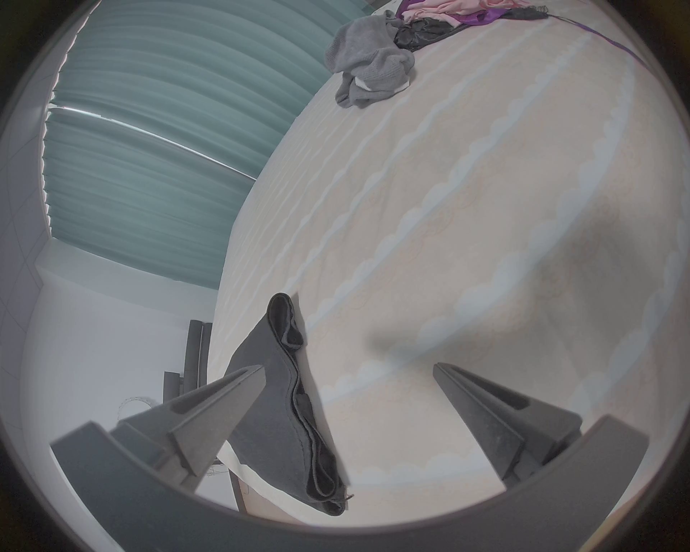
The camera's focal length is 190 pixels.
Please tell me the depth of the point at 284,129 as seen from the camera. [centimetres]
110.4 cm from the camera.
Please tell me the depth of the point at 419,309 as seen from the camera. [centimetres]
11.5 cm from the camera.
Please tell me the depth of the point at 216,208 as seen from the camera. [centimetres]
141.3 cm from the camera.
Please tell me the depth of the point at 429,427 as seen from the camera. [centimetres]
8.6 cm from the camera.
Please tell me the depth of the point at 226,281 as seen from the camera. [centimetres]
72.8 cm from the camera.
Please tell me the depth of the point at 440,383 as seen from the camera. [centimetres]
8.0 cm from the camera.
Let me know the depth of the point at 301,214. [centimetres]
Looks like 29.2 cm.
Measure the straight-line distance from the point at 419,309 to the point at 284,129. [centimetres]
Close to 154.9 cm.
